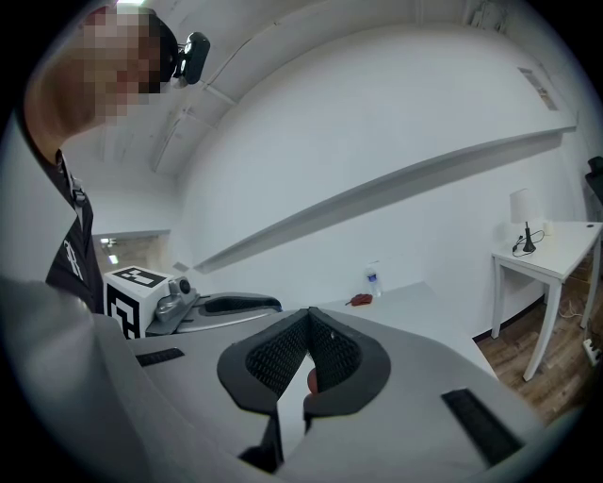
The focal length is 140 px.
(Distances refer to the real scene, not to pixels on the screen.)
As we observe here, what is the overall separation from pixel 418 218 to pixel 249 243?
53.43 inches

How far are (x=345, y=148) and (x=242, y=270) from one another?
54.08 inches

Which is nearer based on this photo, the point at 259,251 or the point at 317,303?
the point at 317,303

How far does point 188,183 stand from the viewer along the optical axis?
1.566m

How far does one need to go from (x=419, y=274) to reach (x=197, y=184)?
92.58 inches

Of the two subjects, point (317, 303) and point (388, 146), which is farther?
point (317, 303)

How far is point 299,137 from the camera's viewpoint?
87.0cm

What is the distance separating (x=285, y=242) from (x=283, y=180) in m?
0.474

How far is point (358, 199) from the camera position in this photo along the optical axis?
2.900 ft

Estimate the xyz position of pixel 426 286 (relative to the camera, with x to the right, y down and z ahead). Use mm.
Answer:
(744, 292, 680)

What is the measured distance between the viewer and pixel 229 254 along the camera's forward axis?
4.702 feet

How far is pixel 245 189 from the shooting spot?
3.608 feet

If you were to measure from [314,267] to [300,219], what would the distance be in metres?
0.375

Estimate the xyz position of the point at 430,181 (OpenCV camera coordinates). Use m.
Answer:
(0.795, -0.355, 0.684)

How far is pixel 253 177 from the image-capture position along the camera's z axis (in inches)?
41.50

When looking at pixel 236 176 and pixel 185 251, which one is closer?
pixel 236 176

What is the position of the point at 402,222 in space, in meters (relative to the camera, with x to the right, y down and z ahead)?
(0.624, -0.100, 0.786)

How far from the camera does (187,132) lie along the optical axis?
1.224m

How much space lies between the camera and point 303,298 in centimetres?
111.2

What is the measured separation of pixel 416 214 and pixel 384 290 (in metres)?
0.534

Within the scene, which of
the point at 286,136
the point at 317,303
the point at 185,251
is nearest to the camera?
the point at 286,136

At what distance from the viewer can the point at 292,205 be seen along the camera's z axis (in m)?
0.924

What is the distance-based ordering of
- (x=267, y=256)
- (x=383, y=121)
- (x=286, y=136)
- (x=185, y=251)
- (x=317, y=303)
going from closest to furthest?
(x=383, y=121), (x=286, y=136), (x=317, y=303), (x=267, y=256), (x=185, y=251)
